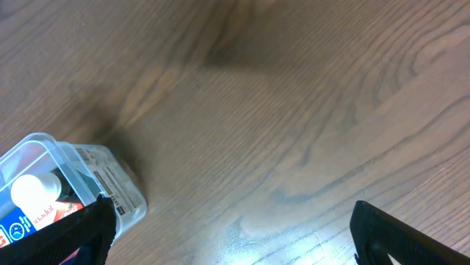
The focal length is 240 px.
<question>Is the container at (87, 164) leftward or rightward of the gripper? Tell me briefly.</question>
<answer>Hmm, left.</answer>
<question>Quick sanity check: is the bottle cap at (37, 188) closer than 40 centimeters to the end effector tips?</question>
<answer>Yep</answer>
<question>Given the gripper's current pointing direction, how far ahead of the fingertips is the container at (87, 164)? Round it. Tell me briefly.</question>
<answer>Looks like 13 centimeters.</answer>
